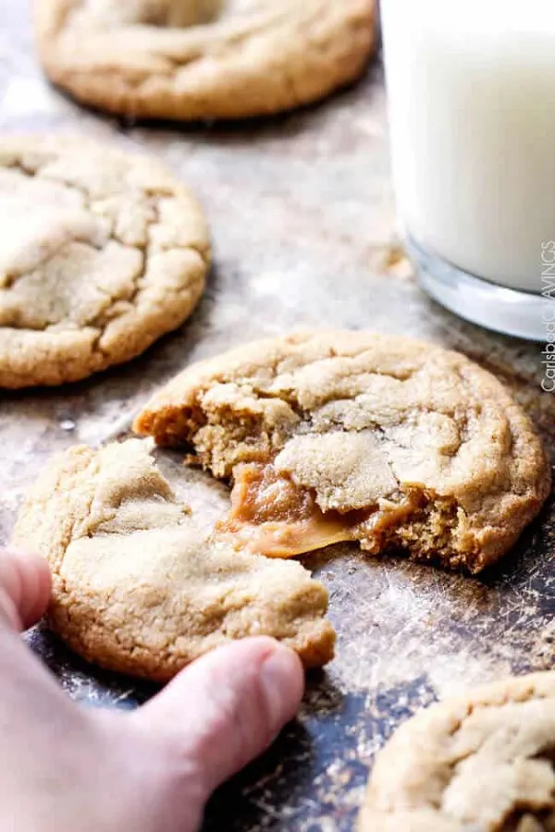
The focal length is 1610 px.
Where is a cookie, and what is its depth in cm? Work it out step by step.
Pixel: (154, 569)
Endpoints: (27, 503), (329, 658)
Size in pixels = √((329 - 27)² + (658 - 503)²) = 339 px
Actual size ≈ 7.3 cm
Depth = focal length · actual size / size in pixels = 1610 · 7.3 / 339 = 34.7 cm
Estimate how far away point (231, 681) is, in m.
0.320
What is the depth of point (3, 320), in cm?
41.6
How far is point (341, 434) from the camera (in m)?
0.377
